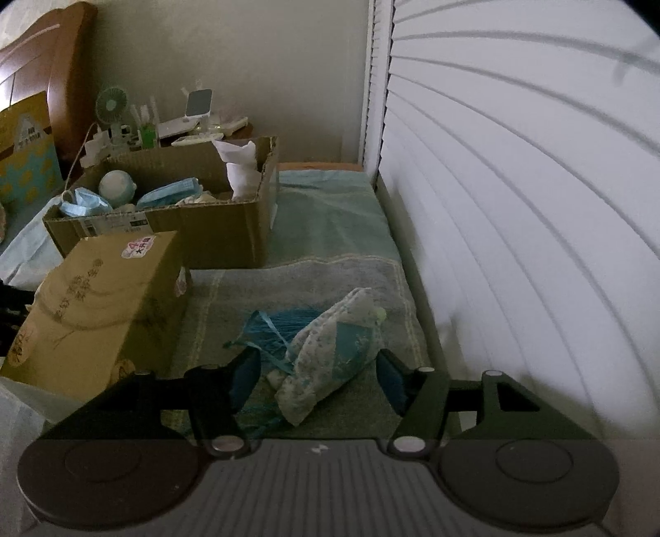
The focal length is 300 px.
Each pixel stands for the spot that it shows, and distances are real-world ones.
- Euclidean point column 279, row 189–point column 274, row 169: 1.8 inches
- Euclidean point column 411, row 519–point column 499, row 139: 6.3 inches
- Euclidean point column 472, row 152–point column 119, row 133: 33.0 inches
- point column 411, row 519 depth estimate: 1.4 inches
- far object point column 279, row 189 vs point column 499, row 139: point column 279, row 189
- camera range gap point column 274, row 169 over point column 472, row 152: 4.9 inches
- camera depth of point column 477, row 131: 5.7 inches
- distance camera to point column 119, row 133: 24.3 inches
